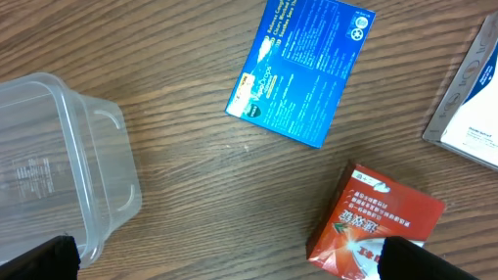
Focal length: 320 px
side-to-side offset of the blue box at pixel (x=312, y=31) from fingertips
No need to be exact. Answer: right 3 inches
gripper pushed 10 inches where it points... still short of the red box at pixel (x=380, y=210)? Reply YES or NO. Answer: NO
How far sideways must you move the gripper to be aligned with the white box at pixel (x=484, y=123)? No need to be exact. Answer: right 7 inches
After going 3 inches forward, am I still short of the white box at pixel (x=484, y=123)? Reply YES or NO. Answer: YES
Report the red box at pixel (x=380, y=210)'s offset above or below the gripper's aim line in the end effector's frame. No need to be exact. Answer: down 3 inches
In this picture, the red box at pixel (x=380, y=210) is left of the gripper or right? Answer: right
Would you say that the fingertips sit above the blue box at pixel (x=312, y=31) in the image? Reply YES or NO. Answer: NO
